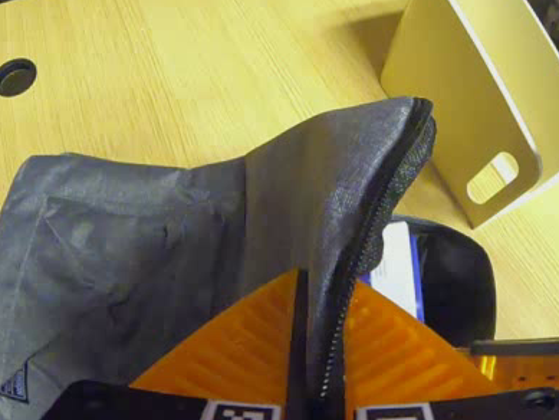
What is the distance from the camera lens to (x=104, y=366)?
316 millimetres

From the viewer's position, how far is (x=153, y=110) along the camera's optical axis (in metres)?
0.437

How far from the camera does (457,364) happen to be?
9.7 cm

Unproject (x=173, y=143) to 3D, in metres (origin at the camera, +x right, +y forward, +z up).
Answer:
(-0.102, 0.428, 0.069)

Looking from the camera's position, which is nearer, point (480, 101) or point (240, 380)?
point (240, 380)

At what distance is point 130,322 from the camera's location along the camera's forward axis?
33.0 cm

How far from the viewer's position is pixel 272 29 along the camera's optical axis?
0.486 metres

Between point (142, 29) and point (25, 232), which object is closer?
point (25, 232)

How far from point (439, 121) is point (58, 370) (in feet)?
1.351

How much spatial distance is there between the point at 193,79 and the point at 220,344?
0.400 m

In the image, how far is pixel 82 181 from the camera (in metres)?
0.363

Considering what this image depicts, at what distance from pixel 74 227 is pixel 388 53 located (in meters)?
0.363

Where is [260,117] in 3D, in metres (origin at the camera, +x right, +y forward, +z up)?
(-0.019, 0.447, 0.104)

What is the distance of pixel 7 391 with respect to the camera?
290 mm

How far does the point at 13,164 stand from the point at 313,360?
40.6 centimetres

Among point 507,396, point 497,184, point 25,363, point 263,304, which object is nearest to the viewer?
point 507,396

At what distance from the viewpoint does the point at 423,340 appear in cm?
10.9

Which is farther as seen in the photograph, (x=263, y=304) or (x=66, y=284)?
(x=66, y=284)

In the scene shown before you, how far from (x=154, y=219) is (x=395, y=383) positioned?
29.5 centimetres

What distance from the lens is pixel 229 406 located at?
0.262ft

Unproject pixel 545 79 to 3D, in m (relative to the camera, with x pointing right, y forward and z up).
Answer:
(0.240, 0.348, 0.121)

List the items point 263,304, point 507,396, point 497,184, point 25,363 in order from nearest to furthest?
point 507,396 < point 263,304 < point 25,363 < point 497,184

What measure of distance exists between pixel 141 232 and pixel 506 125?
0.300 meters
